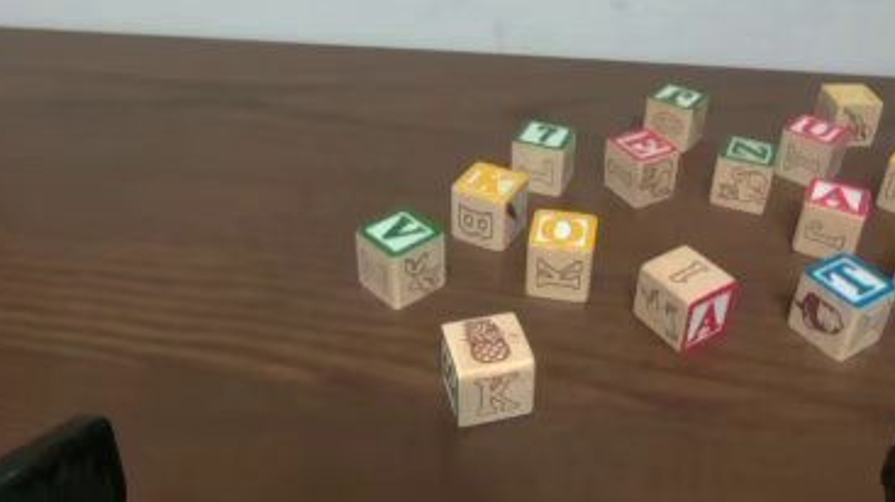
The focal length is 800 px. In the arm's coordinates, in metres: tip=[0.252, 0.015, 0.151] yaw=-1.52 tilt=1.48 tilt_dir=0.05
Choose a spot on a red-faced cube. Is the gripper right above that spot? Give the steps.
Red-faced cube: at (837, 205)
Spot straight below the gripper: below the image
Gap right in the image: about 0.173 m
Gap up in the image: about 0.266 m
Image right, in the arm's axes = (cos(yaw), sin(yaw)) = (cos(-1.52), sin(-1.52)) = (0.051, -0.999)
Image up, in the arm's axes = (-sin(yaw), cos(yaw)) = (0.999, 0.051)
Move = gap right * image right + gap up * image up = 0.173 * (0.051, -0.999) + 0.266 * (0.999, 0.051) = (0.275, -0.159) m
Target = tip + move = (0.252, 0.015) + (0.275, -0.159) = (0.527, -0.144) m
Distance to move = sqrt(0.275^2 + (-0.159)^2) = 0.318 m
Lined up (within 0.02 m)? 0.318 >= 0.02, so no
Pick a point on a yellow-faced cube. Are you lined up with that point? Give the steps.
Yellow-faced cube: at (559, 254)
Spot straight below the gripper: below the image
Gap right in the image: about 0.033 m
Gap up in the image: about 0.227 m
Image right, in the arm's axes = (cos(yaw), sin(yaw)) = (cos(-1.52), sin(-1.52)) = (0.051, -0.999)
Image up, in the arm's axes = (-sin(yaw), cos(yaw)) = (0.999, 0.051)
Move = gap right * image right + gap up * image up = 0.033 * (0.051, -0.999) + 0.227 * (0.999, 0.051) = (0.228, -0.021) m
Target = tip + move = (0.252, 0.015) + (0.228, -0.021) = (0.480, -0.006) m
Distance to move = sqrt(0.228^2 + (-0.021)^2) = 0.229 m
Lined up (within 0.02 m)? 0.229 >= 0.02, so no
